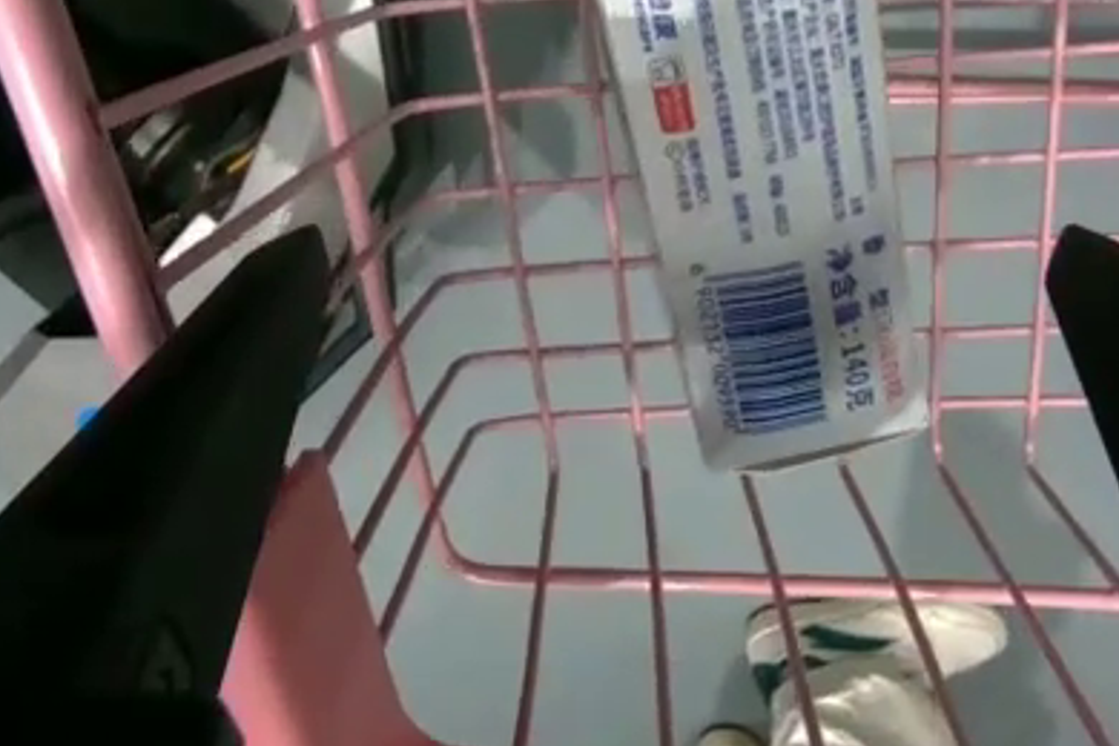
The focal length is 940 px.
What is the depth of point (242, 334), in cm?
10.6
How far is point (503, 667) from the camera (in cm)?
114.5
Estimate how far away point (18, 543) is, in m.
0.07
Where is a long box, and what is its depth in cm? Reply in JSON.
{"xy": [744, 93], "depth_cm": 14.4}
